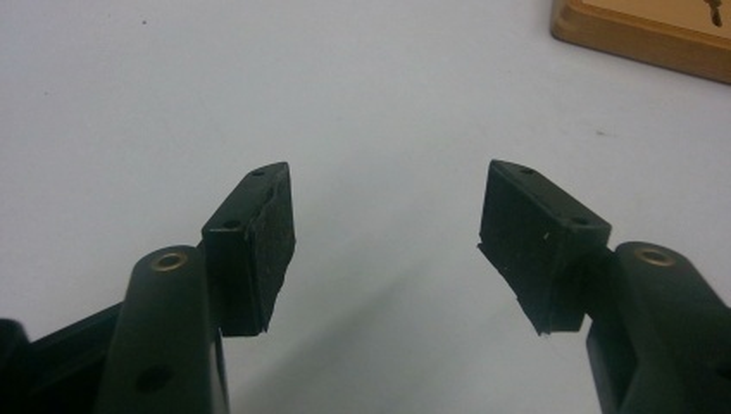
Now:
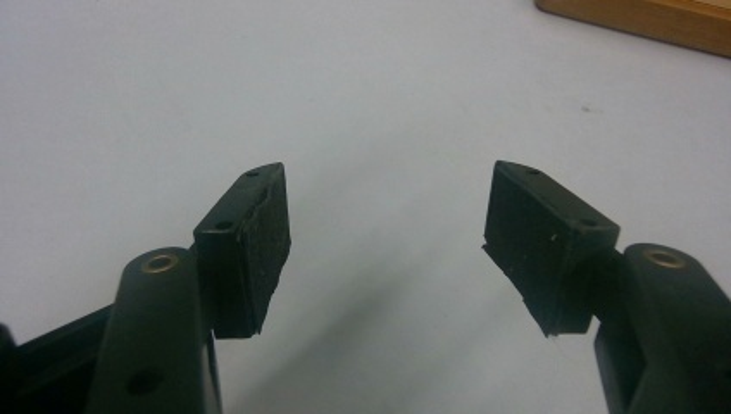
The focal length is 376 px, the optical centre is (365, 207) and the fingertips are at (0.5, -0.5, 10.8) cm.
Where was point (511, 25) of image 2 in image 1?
[528, 52]
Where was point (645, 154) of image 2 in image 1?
[657, 175]
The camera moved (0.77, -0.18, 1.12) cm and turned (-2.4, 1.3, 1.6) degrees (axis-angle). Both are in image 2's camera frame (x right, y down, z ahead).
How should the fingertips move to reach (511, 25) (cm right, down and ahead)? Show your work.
Same point in image 1: (528, 52)
Lens distortion: small
With the camera's turn undone = (528, 52) rotated by (2.4, -1.3, -1.6) degrees = (516, 30)
Disparity in x = 516 - 511 = 5 px, too small to triangulate
Depth: about 21.9 cm
Right of the camera = (x - centre x) * depth / focal length = (511 - 365) * 21.9 / 376 = 8.5 cm
Down from the camera = (y - centre y) * depth / focal length = (25 - 207) * 21.9 / 376 = -10.6 cm
From the fingertips = (right, down, depth) - fingertips = (8.5, -10.6, 21.9) - (0.5, -0.5, 10.8) = (8.0, -10.1, 11.1) cm
Between the fingers? no
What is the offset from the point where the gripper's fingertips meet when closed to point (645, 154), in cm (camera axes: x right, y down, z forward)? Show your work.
Same point in image 1: (657, 175)
Lens distortion: small
With the camera's turn undone = (657, 175) rotated by (2.4, -1.3, -1.6) degrees = (644, 152)
Disparity in y = 152 - 154 = -2 px, too small to triangulate
Depth: about 18.5 cm
Right of the camera: about 14.0 cm
Down from the camera: about -2.6 cm
From the fingertips = (right, down, depth) - fingertips = (14.0, -2.6, 18.5) - (0.5, -0.5, 10.8) = (13.5, -2.1, 7.7) cm
Between the fingers? no
